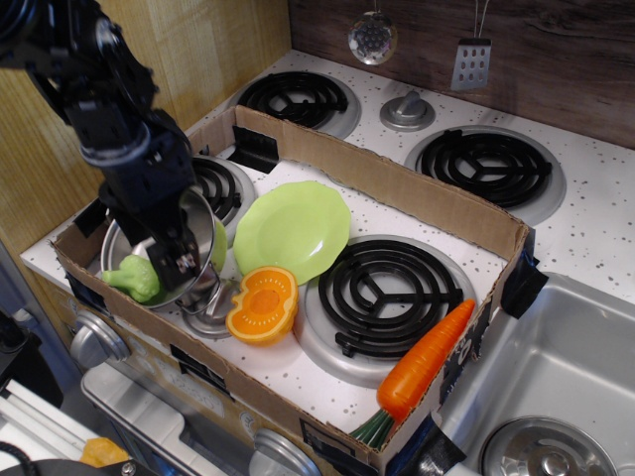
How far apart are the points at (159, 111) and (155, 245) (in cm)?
8.0
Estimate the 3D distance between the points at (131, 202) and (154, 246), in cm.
2.9
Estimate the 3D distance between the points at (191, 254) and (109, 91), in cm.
11.3
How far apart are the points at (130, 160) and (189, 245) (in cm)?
6.7
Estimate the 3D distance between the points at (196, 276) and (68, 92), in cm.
14.6
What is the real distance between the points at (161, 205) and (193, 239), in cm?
2.9
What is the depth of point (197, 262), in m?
0.392
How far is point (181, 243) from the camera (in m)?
0.369
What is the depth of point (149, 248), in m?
0.367
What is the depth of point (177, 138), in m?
0.354
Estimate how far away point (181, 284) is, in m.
0.406
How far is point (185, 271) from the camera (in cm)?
40.1
